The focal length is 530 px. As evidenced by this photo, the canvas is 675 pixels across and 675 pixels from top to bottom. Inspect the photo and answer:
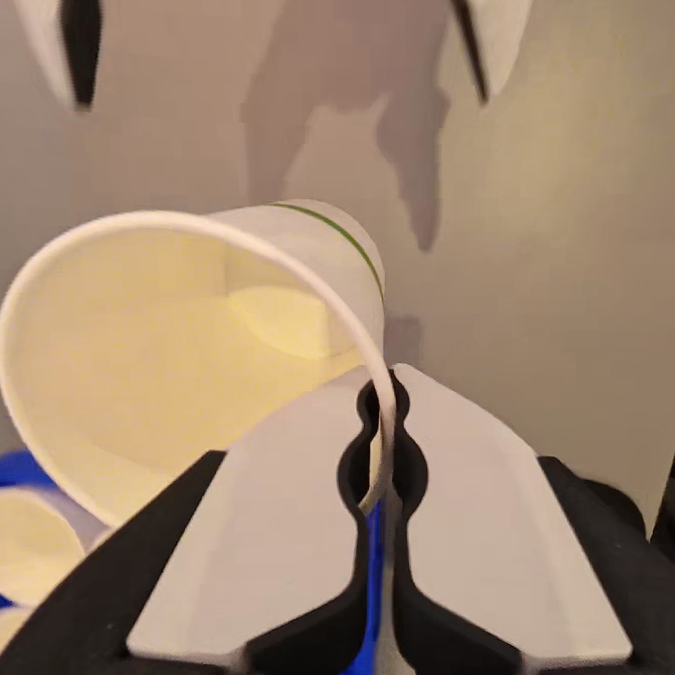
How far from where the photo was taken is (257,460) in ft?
0.308

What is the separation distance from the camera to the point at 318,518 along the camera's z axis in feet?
0.262

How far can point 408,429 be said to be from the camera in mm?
101

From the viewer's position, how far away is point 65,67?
5.61 inches

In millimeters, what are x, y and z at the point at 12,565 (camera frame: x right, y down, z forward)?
(-231, 167, 386)

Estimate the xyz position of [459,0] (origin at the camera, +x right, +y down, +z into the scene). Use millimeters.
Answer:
(27, -70, 120)

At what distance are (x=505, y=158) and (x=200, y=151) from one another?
210 millimetres

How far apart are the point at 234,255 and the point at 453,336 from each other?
0.243m

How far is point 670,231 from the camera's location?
0.336 metres

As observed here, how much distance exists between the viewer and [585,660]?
2.21 inches

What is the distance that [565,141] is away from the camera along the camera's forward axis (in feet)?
1.126

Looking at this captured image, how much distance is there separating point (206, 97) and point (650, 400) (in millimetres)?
374

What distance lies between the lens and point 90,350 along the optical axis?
139mm

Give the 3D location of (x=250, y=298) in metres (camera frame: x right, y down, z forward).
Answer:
(-0.027, -0.011, 0.177)

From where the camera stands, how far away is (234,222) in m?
0.118
